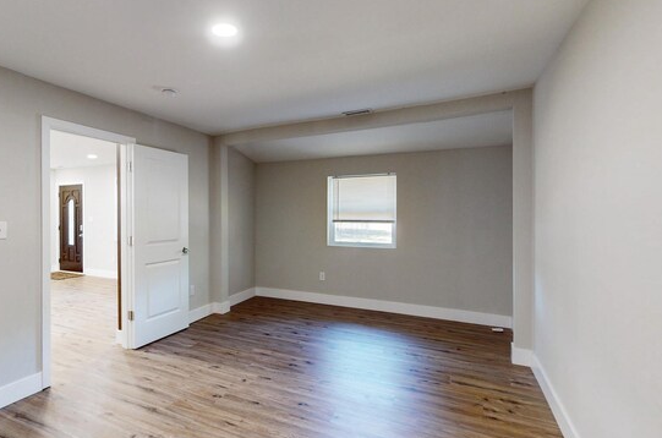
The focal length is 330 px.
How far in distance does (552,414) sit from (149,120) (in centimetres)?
445

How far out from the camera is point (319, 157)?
16.3 feet

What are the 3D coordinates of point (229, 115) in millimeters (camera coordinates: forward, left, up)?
(3586, 1106, 1133)

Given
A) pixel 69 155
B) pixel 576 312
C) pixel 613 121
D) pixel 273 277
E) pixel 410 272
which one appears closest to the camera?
pixel 613 121

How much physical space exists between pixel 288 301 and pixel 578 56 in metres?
4.54

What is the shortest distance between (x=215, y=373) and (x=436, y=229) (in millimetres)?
3034

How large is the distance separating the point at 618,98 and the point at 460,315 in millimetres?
3331

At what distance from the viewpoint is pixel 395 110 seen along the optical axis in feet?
11.0

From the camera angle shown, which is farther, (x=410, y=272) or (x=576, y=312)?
(x=410, y=272)

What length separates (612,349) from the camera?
1418mm

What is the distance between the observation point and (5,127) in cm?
243

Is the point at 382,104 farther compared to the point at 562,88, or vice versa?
the point at 382,104

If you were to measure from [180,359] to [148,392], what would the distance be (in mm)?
573

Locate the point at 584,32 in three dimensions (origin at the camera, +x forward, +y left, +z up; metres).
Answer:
(1.69, -1.35, 0.99)

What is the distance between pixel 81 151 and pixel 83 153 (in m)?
0.26

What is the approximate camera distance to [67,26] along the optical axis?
188 cm

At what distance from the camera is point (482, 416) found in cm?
223

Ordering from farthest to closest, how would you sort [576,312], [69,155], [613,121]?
[69,155] → [576,312] → [613,121]

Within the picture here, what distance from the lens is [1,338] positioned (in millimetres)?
2450

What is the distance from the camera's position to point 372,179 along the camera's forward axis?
4800 mm

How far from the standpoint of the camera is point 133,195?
3401 millimetres

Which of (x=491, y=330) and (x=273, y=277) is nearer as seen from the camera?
(x=491, y=330)

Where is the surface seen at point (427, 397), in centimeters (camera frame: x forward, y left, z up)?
(248, -73, -134)
